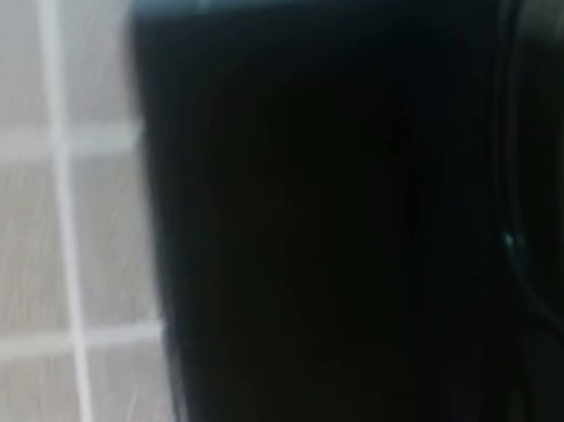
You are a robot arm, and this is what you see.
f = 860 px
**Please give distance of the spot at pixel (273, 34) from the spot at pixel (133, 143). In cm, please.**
4.5 cm

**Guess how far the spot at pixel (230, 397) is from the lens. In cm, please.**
22.5 cm

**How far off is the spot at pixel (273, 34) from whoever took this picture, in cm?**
21.8 cm

